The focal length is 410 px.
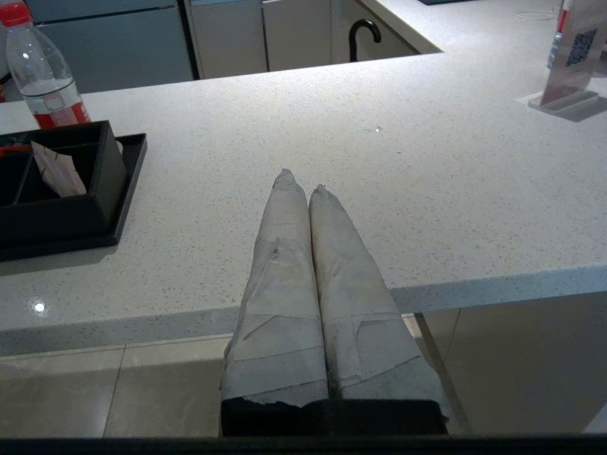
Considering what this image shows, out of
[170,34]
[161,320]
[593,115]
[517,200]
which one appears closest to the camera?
[161,320]

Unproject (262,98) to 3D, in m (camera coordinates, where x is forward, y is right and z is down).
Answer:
(0.671, -0.071, -0.215)

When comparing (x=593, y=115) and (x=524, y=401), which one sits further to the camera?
(x=524, y=401)

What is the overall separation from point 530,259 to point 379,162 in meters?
0.200

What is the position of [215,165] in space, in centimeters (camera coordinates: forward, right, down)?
(51.8, -11.6, -8.1)

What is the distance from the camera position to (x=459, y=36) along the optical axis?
845 millimetres

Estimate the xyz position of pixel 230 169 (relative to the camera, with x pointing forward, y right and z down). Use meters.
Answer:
(0.507, -0.094, -0.073)

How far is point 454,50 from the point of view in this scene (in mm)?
784

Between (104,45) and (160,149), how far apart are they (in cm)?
155.2

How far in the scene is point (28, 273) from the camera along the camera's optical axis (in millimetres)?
387

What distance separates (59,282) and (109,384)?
3.249ft

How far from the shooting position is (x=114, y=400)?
1.151 m

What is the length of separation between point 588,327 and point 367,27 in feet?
2.748

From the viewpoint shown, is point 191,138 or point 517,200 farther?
point 191,138

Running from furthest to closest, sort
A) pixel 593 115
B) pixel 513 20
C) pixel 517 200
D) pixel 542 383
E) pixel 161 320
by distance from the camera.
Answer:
pixel 513 20, pixel 542 383, pixel 593 115, pixel 517 200, pixel 161 320

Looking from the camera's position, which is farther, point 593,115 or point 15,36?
point 593,115

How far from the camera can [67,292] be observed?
366 millimetres

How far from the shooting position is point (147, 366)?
4.052 ft

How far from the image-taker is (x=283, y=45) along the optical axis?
178.1cm

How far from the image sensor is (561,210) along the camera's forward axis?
41.4 centimetres

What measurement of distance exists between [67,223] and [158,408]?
0.928m

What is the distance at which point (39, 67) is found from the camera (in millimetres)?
442

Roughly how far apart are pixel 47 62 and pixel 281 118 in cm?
31.2
